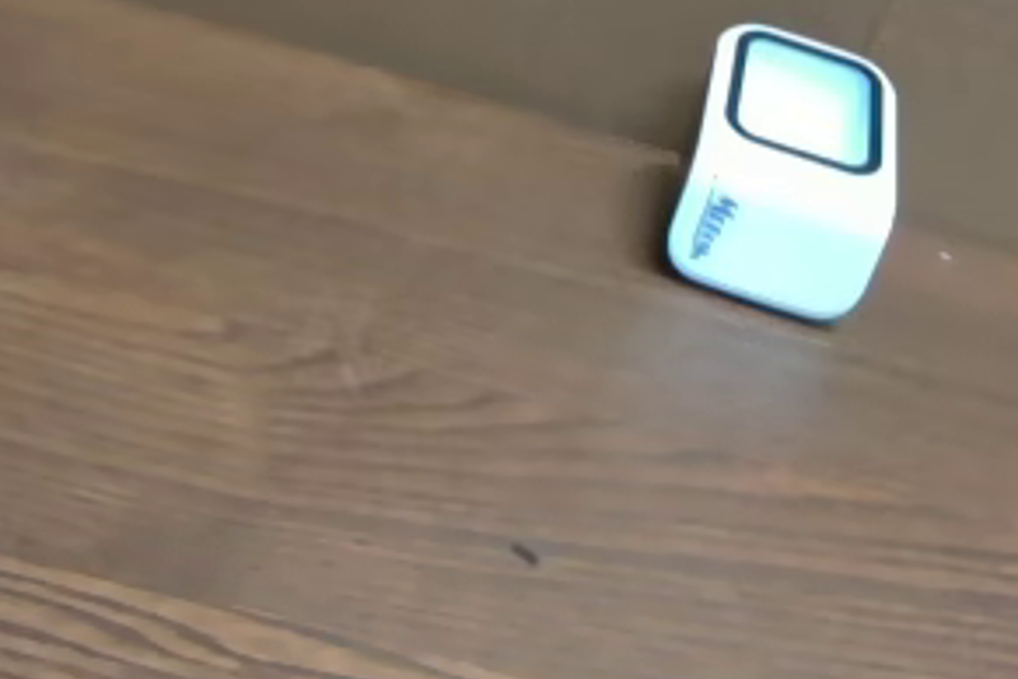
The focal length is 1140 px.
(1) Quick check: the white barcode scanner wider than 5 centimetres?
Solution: yes
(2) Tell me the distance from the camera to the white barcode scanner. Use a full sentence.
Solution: From the lens, the white barcode scanner is about 48.4 centimetres away.
